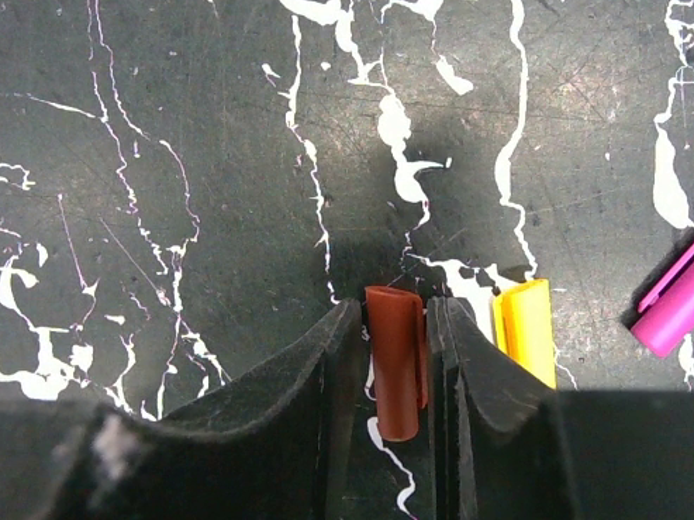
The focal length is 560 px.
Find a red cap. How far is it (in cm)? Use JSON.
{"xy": [393, 389], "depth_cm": 14.7}
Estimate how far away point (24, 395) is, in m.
0.157
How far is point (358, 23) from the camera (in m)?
0.141
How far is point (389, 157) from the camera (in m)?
0.146
